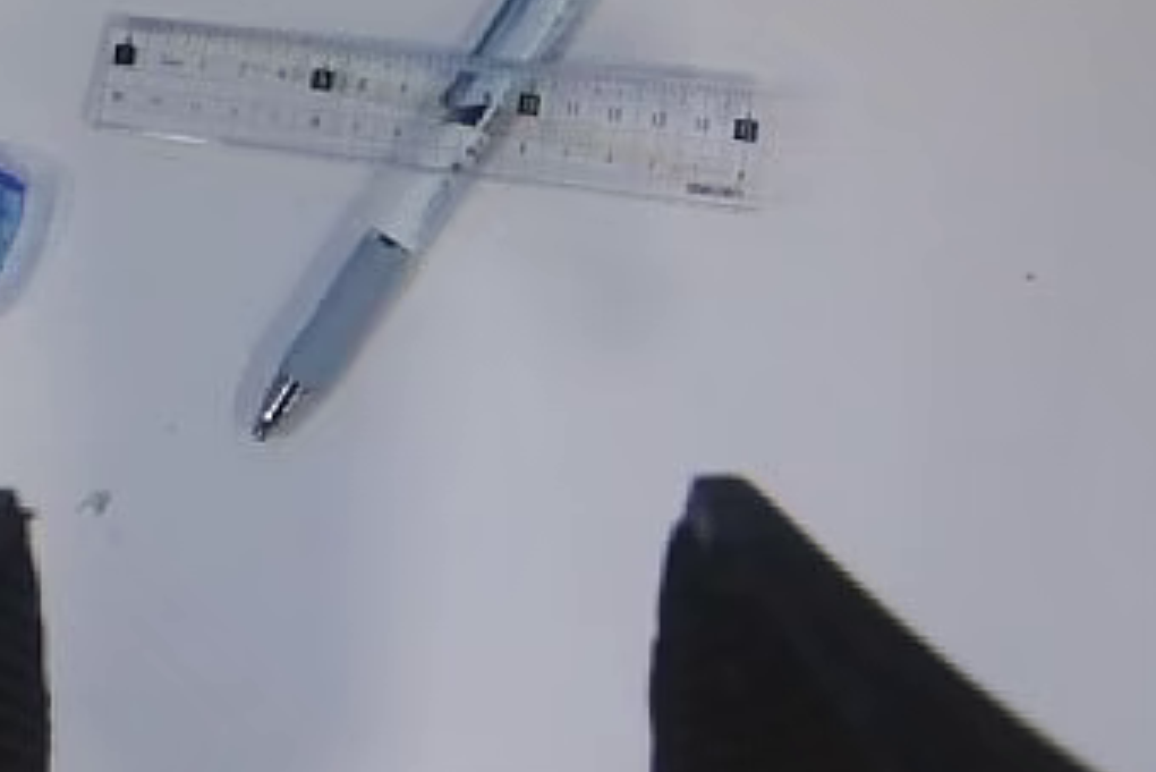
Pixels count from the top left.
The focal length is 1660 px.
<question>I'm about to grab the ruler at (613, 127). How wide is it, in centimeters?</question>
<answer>Close to 2.9 cm.</answer>
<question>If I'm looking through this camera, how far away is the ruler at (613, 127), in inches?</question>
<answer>The depth is 15.5 in.</answer>
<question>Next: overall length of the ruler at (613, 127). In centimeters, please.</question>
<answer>About 16.1 cm.</answer>
